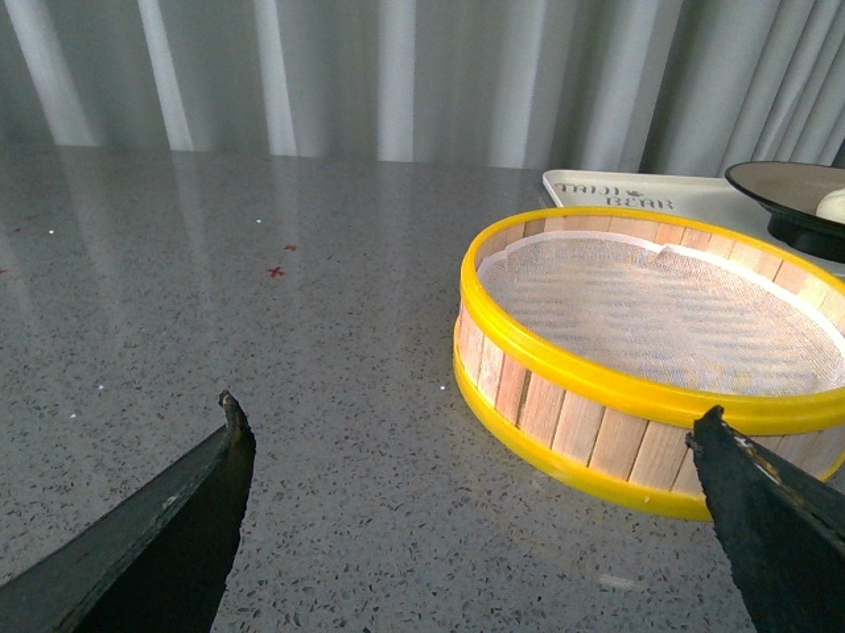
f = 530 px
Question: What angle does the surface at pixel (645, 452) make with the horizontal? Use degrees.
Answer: 89

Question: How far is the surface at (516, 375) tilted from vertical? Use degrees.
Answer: 5

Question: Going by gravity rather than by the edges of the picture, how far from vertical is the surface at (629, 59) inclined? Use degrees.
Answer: 5

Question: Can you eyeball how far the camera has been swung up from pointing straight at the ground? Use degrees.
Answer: 60

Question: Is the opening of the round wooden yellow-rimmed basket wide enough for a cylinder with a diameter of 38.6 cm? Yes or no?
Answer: No

